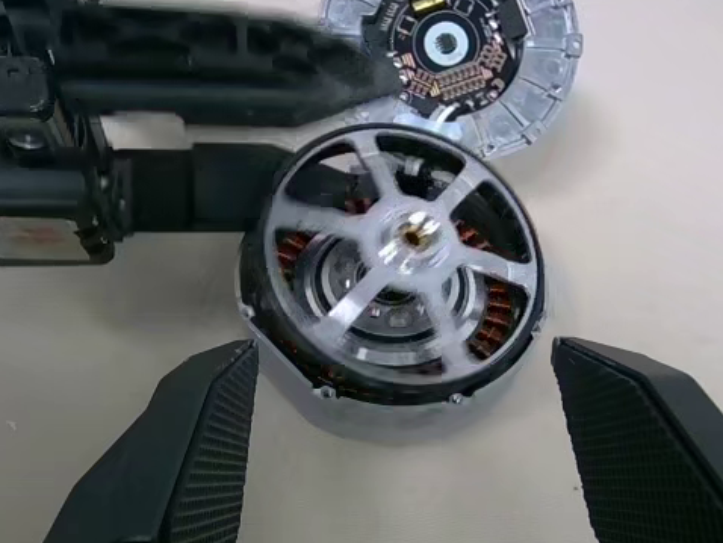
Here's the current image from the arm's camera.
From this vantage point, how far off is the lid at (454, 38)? 20.8 centimetres.
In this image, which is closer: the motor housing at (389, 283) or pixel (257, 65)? Pixel (257, 65).
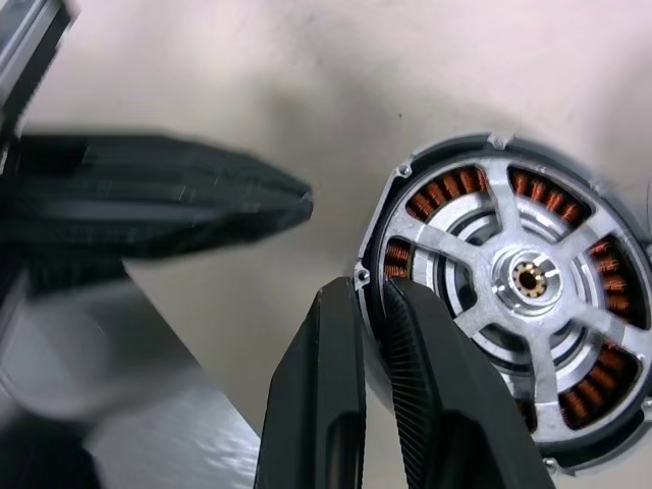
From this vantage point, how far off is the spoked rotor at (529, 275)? 9.7 centimetres.
